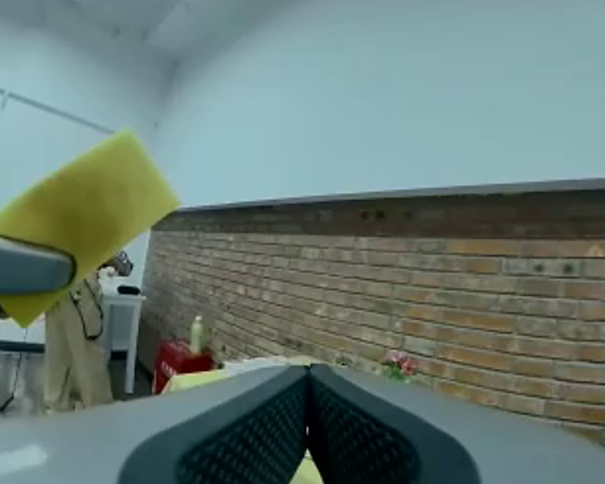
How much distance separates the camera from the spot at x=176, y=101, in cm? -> Approx. 258.7 centimeters.
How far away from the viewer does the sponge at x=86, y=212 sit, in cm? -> Approx. 17.7 centimeters.
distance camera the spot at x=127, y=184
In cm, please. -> Approx. 19.4 centimeters.
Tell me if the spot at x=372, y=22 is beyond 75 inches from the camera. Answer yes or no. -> No.
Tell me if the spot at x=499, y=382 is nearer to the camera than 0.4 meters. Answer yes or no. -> No.
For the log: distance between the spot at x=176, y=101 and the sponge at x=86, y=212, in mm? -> Approx. 2948 millimeters.
